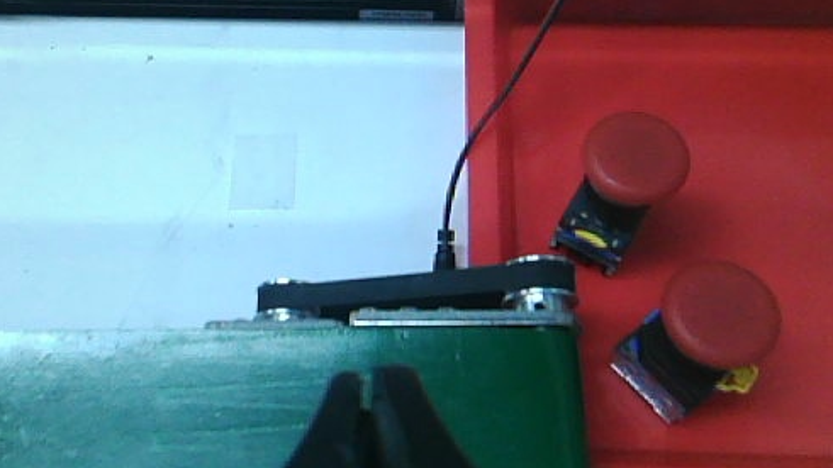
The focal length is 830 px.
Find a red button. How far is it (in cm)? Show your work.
Location: (635, 151)
Edge pixels: (584, 159), (689, 159)
Span in the image = 689 - 584 = 105 px
Physical span: about 3.7 cm
Distance from the camera = focal length * physical span / span in the image = 830 * 3.7 / 105 = 29.2 cm
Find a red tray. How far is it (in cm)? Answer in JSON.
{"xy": [782, 66], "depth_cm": 40.7}
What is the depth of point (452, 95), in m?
0.408
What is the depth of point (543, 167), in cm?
38.6
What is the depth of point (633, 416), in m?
0.334
